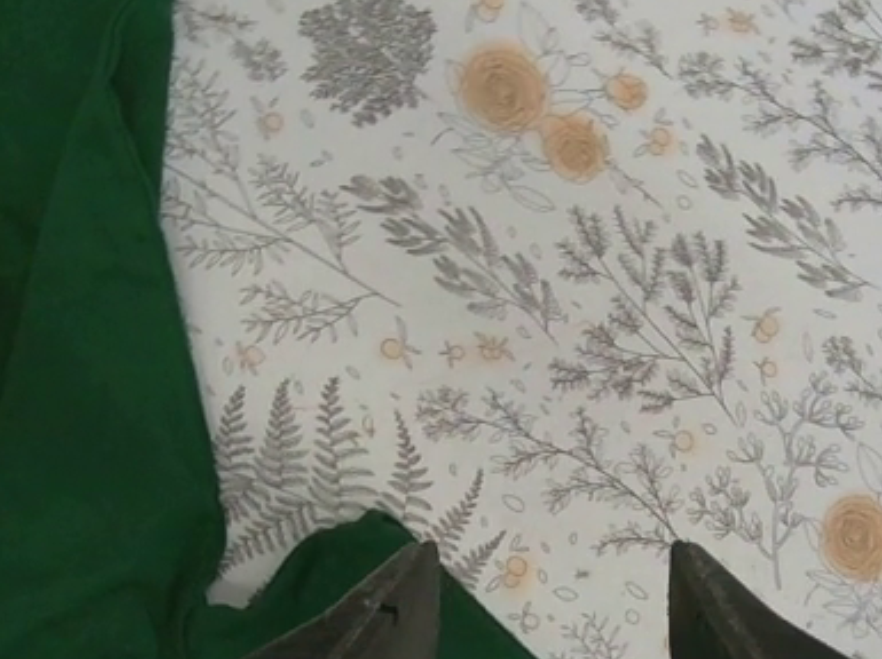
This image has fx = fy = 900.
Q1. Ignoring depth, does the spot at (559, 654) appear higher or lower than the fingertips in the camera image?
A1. lower

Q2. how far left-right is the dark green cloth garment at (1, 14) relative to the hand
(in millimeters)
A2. 220 mm to the left

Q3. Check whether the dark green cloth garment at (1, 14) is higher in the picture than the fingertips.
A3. yes

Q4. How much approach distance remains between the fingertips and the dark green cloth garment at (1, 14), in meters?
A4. 0.274 m

